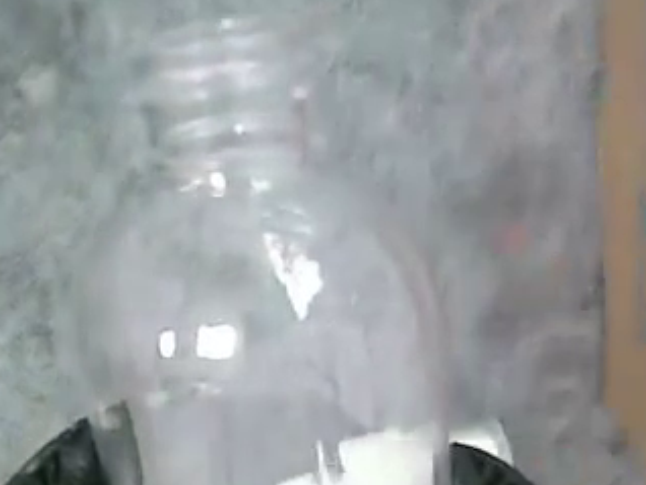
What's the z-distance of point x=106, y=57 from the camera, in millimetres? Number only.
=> 204
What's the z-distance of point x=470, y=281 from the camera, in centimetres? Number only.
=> 22.5
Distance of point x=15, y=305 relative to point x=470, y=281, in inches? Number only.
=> 4.3
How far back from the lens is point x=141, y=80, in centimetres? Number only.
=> 20.5
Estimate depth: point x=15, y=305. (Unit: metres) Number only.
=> 0.216
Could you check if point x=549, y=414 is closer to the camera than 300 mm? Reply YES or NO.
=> YES.
